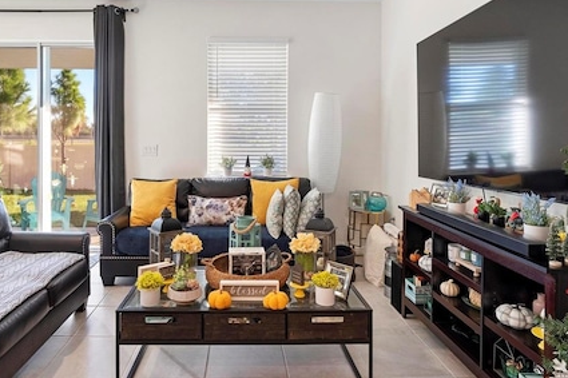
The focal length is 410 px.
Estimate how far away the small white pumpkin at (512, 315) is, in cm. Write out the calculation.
Endpoints: (494, 315), (535, 318)
True span ≈ 19.0 cm
Span in pixels = √((535 - 494)² + (318 - 315)²) = 41 px
Depth = focal length × true span / span in pixels = 410 × 19.0 / 41 = 190.0 cm
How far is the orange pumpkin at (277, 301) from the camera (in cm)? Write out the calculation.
Endpoints: (262, 300), (289, 300)
True span ≈ 13.6 cm
Span in pixels = 289 - 262 = 27 px
Depth = focal length × true span / span in pixels = 410 × 13.6 / 27 = 206.5 cm
